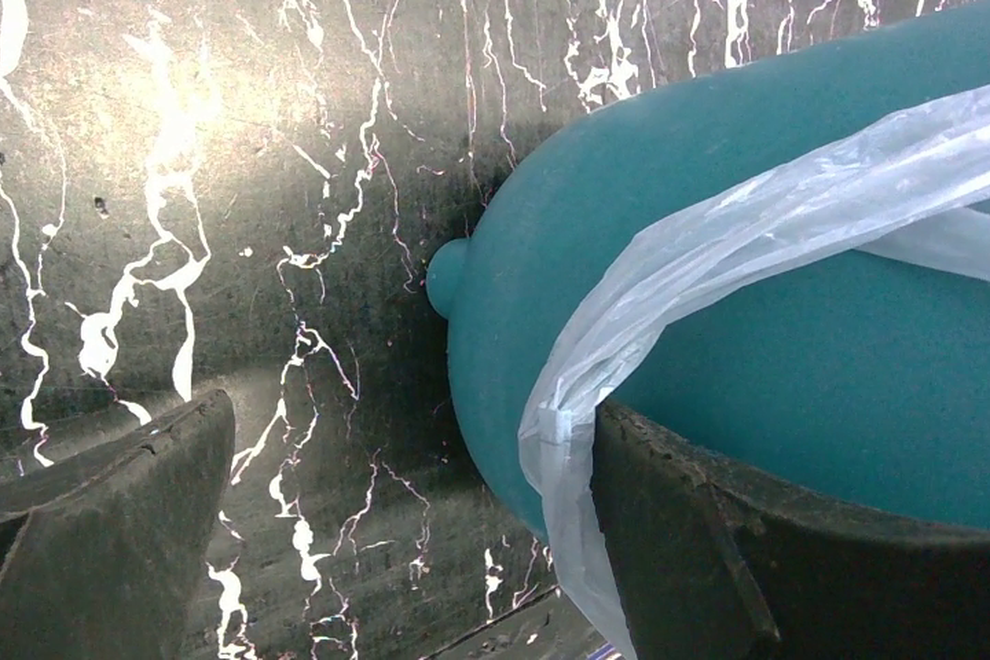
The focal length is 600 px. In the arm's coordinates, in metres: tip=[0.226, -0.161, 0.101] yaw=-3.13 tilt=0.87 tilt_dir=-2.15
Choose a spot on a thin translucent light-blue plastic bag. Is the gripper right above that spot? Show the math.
Thin translucent light-blue plastic bag: at (873, 195)
Going straight down, the gripper lands at: (276, 344)
Offset right in the image ≈ 0.053 m
Offset up in the image ≈ 0.050 m
Image right, in the arm's axes = (cos(yaw), sin(yaw)) = (cos(-3.13), sin(-3.13)) = (-1.000, -0.012)
Image up, in the arm's axes = (-sin(yaw), cos(yaw)) = (0.012, -1.000)
Move = offset right × image right + offset up × image up = 0.053 × (-1.000, -0.012) + 0.050 × (0.012, -1.000) = (-0.052, -0.051) m
New position = tip + move = (0.226, -0.161) + (-0.052, -0.051) = (0.174, -0.212) m
Distance to move = √((-0.052)² + (-0.051)²) = 0.073 m
Lined up (within 0.02 m)? 0.073 ≥ 0.02, so no
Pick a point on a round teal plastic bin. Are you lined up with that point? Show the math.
Round teal plastic bin: at (832, 377)
Going straight down, the gripper lands at: (276, 344)
Offset right in the image ≈ 0.047 m
Offset up in the image ≈ 0.017 m (measured in the arm's xy plane; from this camera angle, the point appears below the landing spot)
Image right, in the arm's axes = (cos(yaw), sin(yaw)) = (cos(-3.13), sin(-3.13)) = (-1.000, -0.012)
Image up, in the arm's axes = (-sin(yaw), cos(yaw)) = (0.012, -1.000)
Move = offset right × image right + offset up × image up = 0.047 × (-1.000, -0.012) + 0.017 × (0.012, -1.000) = (-0.047, -0.018) m
New position = tip + move = (0.226, -0.161) + (-0.047, -0.018) = (0.179, -0.179) m
Distance to move = √((-0.047)² + (-0.018)²) = 0.050 m
Lined up (within 0.02 m)? 0.050 ≥ 0.02, so no
